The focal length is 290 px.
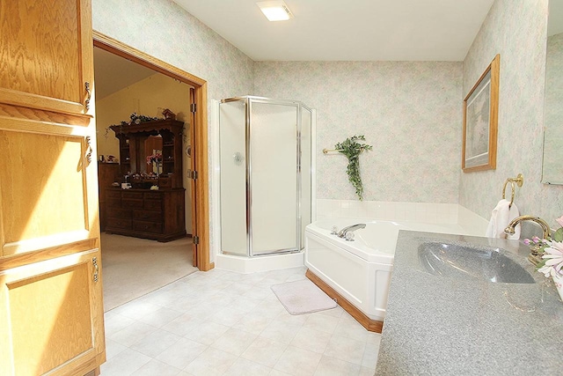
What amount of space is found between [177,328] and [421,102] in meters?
3.44

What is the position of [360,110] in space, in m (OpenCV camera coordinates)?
(0.99, -0.97, 3.62)

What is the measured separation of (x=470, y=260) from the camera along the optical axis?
139cm

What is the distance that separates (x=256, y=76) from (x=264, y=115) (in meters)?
0.98

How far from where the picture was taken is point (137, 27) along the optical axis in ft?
7.34

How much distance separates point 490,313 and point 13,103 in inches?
72.1

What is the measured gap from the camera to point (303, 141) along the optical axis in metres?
3.54

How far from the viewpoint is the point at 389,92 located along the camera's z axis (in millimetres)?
3529

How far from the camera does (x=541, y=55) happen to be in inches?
56.9

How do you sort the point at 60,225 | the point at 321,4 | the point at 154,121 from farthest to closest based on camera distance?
the point at 154,121
the point at 321,4
the point at 60,225

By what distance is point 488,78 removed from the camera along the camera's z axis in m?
2.33

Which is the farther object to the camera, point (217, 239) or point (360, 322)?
point (217, 239)

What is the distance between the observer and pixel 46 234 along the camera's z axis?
4.42 ft

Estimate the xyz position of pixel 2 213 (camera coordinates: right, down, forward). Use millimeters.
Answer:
(-1153, 105, 1193)

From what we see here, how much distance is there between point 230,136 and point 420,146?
2.25m

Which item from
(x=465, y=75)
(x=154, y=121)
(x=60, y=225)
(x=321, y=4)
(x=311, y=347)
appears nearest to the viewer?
(x=60, y=225)

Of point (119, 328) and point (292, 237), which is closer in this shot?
point (119, 328)

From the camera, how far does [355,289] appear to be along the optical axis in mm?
2201

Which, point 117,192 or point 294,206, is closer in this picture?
point 294,206

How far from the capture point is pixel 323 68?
3.70 metres

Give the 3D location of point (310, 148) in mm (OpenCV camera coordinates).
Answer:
(366, -507, 3703)

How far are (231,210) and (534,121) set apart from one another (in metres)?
2.65

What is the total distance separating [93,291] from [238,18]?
8.43 ft
